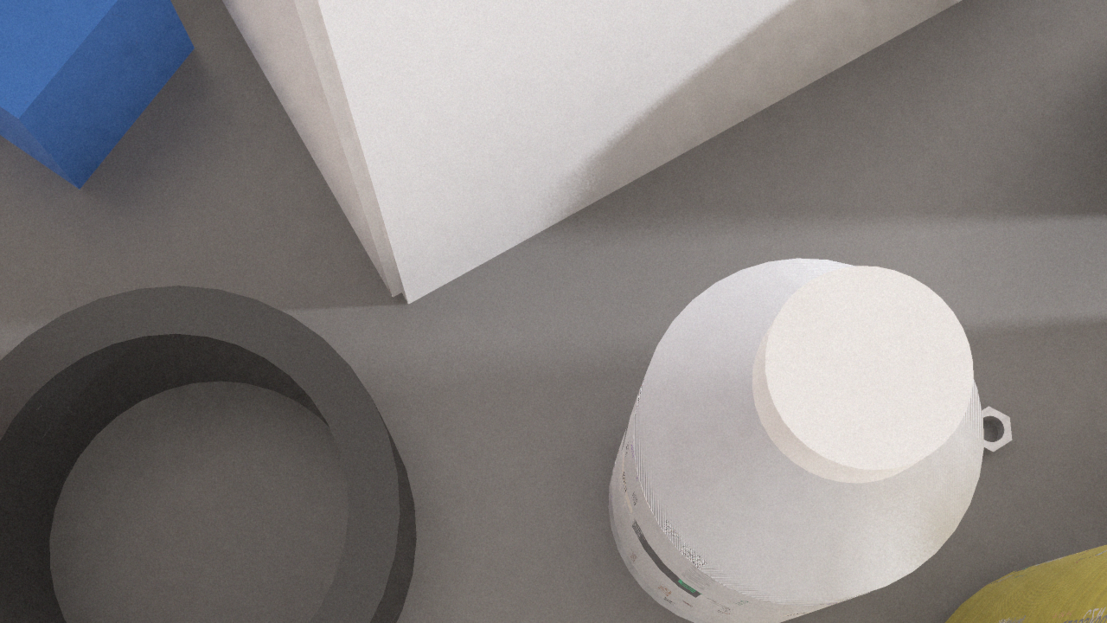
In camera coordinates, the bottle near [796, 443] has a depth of 21.6 centimetres.
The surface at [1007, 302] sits 37.4 centimetres from the camera.
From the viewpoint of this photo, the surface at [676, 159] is 38.2 centimetres away.
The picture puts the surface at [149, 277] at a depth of 37.2 centimetres.
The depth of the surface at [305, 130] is 34.8 centimetres.
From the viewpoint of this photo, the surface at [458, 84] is 26.6 centimetres away.
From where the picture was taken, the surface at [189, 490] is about 35.9 centimetres away.
